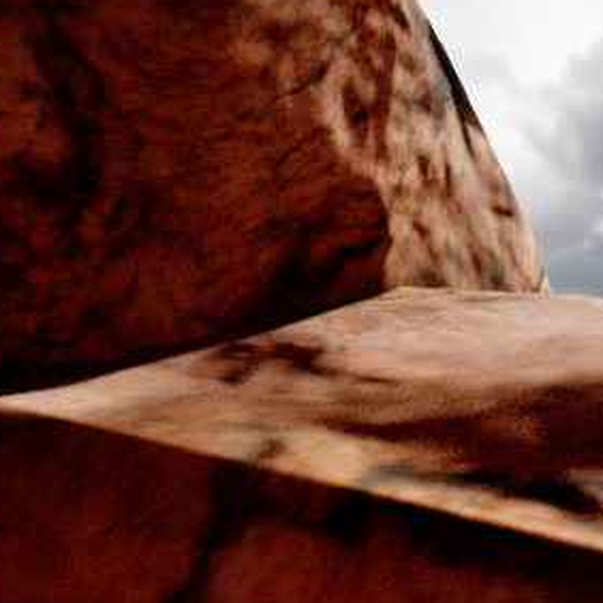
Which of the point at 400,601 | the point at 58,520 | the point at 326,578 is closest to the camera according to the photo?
the point at 400,601

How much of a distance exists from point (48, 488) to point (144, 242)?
2.27 meters

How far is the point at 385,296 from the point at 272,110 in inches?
85.4

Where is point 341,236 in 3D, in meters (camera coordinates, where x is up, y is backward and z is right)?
(0.69, -7.00, 0.43)

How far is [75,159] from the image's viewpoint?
591 centimetres

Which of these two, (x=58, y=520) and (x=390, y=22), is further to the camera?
(x=390, y=22)

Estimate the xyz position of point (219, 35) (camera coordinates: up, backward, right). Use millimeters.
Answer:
(2378, -6038, -711)

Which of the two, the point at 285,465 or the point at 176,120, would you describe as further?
the point at 176,120

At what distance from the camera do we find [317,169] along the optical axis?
271 inches

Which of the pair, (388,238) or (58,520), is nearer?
(58,520)

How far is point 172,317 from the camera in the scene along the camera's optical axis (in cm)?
647

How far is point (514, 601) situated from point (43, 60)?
4903 mm

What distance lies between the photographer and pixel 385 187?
24.0 ft

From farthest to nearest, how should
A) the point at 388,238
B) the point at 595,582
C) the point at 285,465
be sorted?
the point at 388,238 → the point at 285,465 → the point at 595,582

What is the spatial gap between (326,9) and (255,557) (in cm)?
524

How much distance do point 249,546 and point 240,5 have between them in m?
4.61

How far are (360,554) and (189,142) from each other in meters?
4.15

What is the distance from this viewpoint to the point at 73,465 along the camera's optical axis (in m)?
4.66

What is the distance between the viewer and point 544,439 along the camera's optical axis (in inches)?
145

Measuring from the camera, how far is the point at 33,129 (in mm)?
5667

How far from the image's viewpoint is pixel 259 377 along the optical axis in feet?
18.3

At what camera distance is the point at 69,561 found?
4182 millimetres

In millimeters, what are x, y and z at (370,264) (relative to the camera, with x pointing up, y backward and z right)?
(411, -7096, 748)
